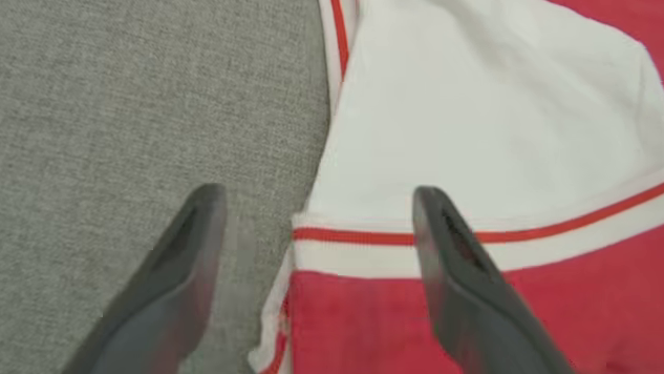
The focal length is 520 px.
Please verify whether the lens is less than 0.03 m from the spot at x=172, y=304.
No
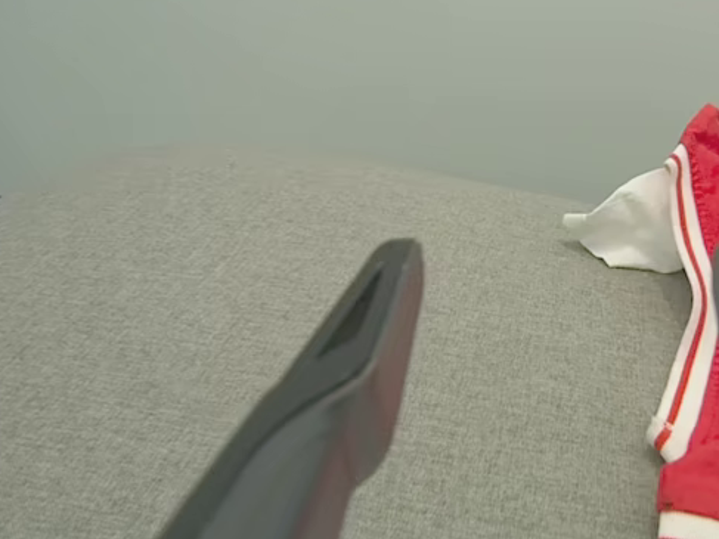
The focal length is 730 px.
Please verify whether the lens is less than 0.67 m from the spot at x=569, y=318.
Yes
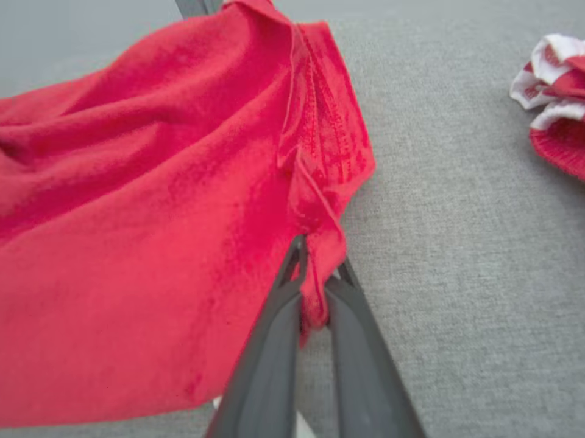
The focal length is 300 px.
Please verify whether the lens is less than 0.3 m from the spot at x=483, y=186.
Yes
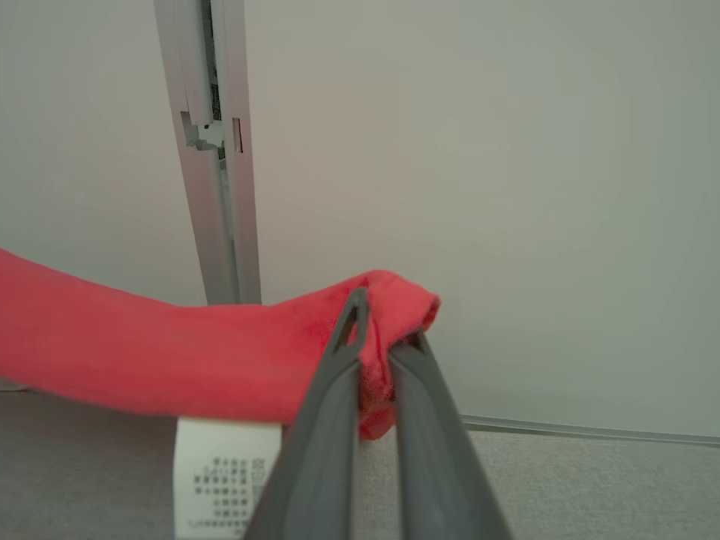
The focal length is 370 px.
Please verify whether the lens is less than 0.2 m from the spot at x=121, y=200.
No
